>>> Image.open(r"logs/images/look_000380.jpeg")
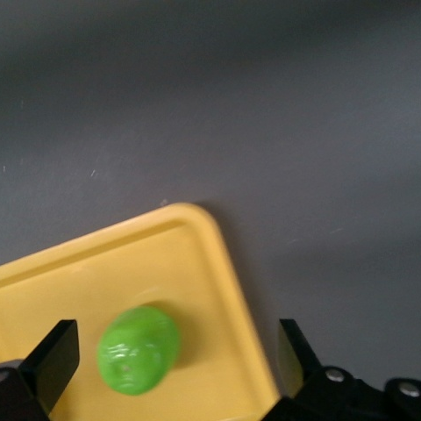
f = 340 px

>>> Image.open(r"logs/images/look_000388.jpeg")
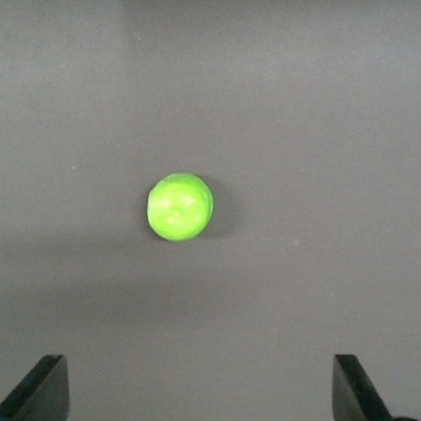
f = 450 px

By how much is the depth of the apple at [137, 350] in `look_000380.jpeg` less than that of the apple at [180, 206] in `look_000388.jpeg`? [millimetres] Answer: 210 mm
